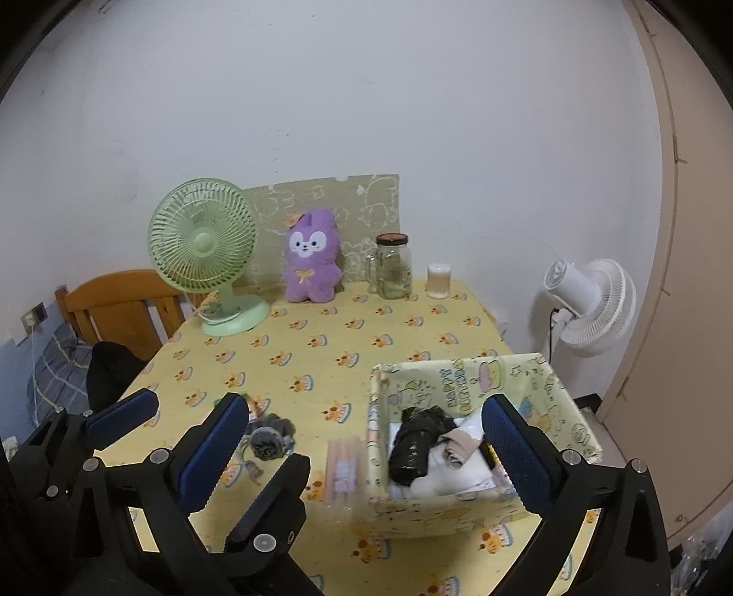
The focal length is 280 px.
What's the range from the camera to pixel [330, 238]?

62 centimeters

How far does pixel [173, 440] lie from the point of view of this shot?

30 centimeters

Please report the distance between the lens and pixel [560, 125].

51 centimeters

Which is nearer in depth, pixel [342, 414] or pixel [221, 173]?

pixel [342, 414]

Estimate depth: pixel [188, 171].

58 centimeters

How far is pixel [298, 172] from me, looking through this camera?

61 centimeters

